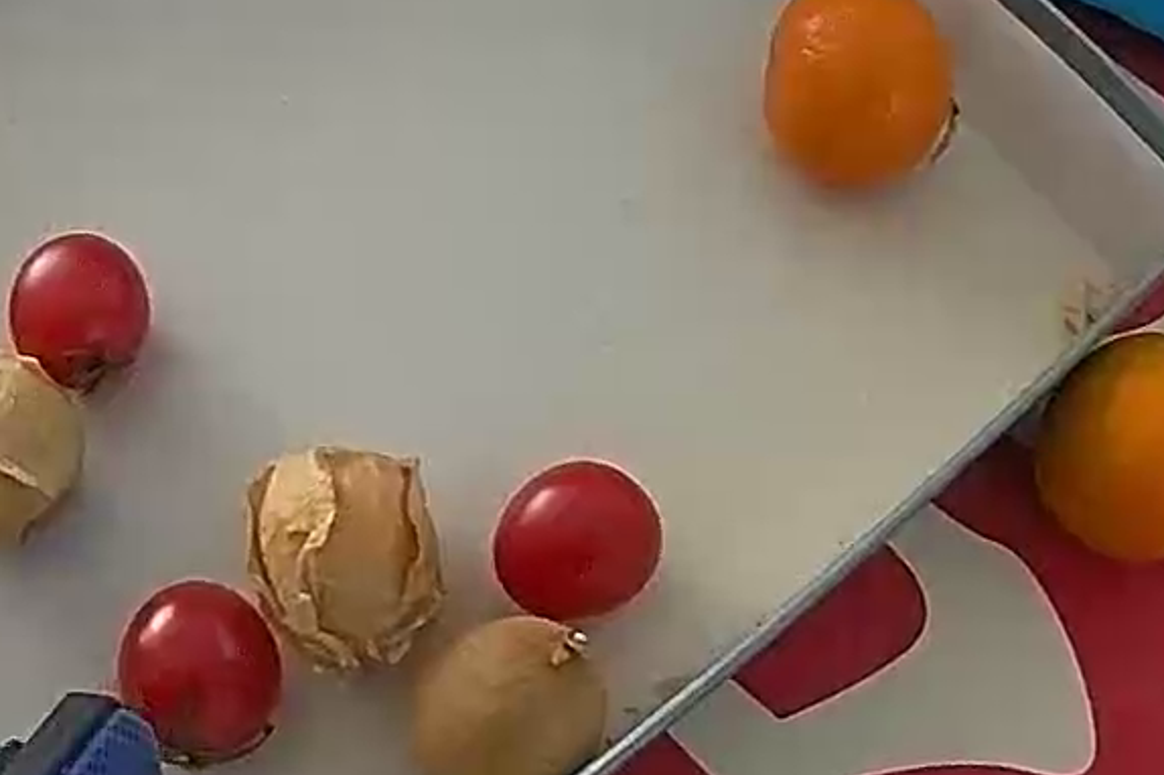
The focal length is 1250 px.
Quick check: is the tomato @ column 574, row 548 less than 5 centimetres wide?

Yes.

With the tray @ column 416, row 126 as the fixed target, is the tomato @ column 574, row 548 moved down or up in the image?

Up.

